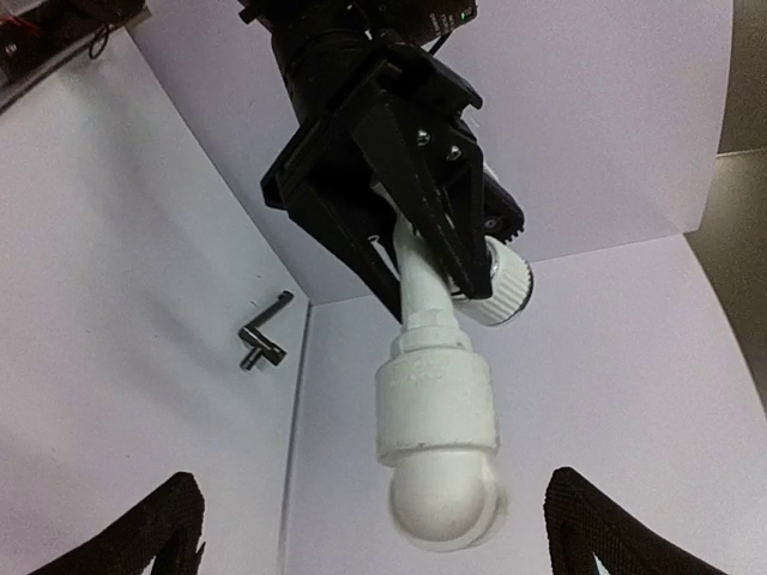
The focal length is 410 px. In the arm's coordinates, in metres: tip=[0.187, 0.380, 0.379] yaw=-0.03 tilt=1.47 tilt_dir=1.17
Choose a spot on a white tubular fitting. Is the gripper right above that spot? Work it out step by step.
White tubular fitting: pixel (438, 430)
Going straight down, the gripper lands at: (383, 494)
Error right in the image ≈ -0.004 m
Error up in the image ≈ 0.014 m
Image right, in the arm's axes = (cos(yaw), sin(yaw)) = (cos(-0.03), sin(-0.03)) = (1.000, -0.030)
Image up, in the arm's axes = (-sin(yaw), cos(yaw)) = (0.030, 1.000)
Move = error right * image right + error up * image up = -0.004 * (1.000, -0.030) + 0.014 * (0.030, 1.000) = (-0.004, 0.014) m
Goal = tip + move = (0.187, 0.380) + (-0.004, 0.014) = (0.183, 0.394) m
Distance to move = sqrt((-0.004)^2 + 0.014^2) = 0.015 m
Lined up (within 0.02 m)? 0.015 < 0.02, so yes
